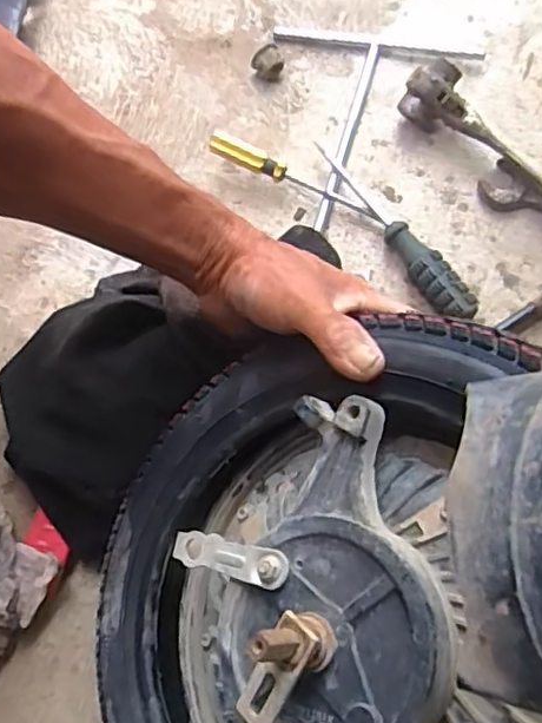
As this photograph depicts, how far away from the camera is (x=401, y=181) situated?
1.931 ft

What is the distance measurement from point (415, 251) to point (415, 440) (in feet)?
0.667

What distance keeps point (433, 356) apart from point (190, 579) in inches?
8.56

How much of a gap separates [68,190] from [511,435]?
0.273 metres

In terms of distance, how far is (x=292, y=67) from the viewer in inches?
25.08

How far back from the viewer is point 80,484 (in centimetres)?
46.6

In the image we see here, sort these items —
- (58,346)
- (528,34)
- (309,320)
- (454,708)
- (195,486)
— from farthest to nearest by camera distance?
(528,34) → (58,346) → (195,486) → (309,320) → (454,708)

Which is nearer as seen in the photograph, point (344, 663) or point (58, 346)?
point (344, 663)

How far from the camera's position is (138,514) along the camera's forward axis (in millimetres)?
439

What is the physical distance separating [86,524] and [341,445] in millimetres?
213

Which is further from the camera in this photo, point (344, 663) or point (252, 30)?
point (252, 30)

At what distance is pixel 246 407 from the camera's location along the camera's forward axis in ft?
1.376

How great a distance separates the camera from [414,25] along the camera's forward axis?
0.637 metres

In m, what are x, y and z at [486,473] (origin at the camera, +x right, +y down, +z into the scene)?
(0.064, 0.033, 0.203)

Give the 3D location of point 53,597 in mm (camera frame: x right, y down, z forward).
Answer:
(-160, 174, 493)

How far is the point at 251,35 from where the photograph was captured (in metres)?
0.664

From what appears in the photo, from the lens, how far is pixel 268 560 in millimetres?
352

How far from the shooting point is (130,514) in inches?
17.52

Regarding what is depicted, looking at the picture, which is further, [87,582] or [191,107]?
[191,107]

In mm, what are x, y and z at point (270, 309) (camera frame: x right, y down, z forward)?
(0, -28, 388)

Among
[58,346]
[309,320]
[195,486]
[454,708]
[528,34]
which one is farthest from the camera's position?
[528,34]

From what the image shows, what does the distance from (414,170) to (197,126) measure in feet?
0.632

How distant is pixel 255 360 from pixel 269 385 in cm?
2.1
